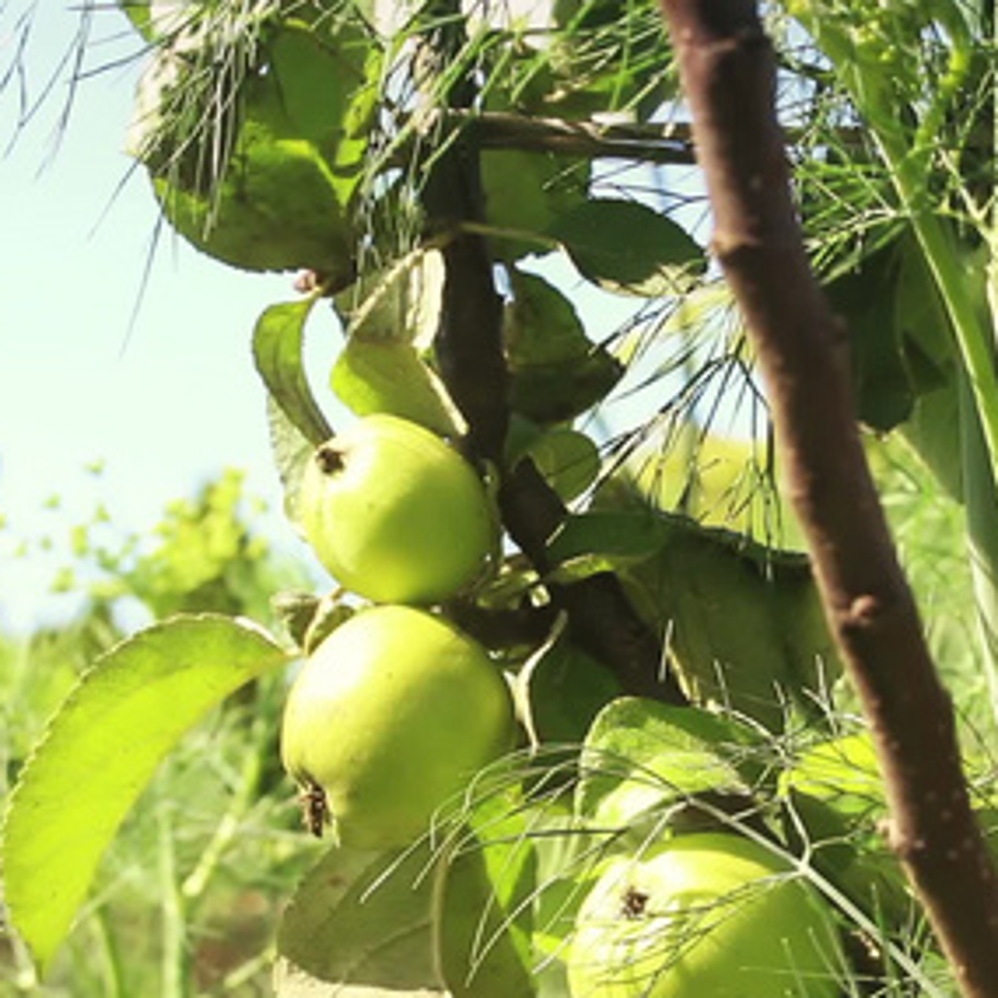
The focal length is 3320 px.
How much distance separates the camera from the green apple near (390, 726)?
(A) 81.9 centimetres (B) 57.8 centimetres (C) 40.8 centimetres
A
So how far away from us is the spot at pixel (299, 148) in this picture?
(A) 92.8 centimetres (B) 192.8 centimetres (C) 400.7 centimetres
A
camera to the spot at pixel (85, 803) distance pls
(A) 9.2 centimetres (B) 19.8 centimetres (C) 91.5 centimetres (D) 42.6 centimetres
C
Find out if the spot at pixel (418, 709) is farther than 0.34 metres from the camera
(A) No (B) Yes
B
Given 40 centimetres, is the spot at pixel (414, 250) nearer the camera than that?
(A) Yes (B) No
B
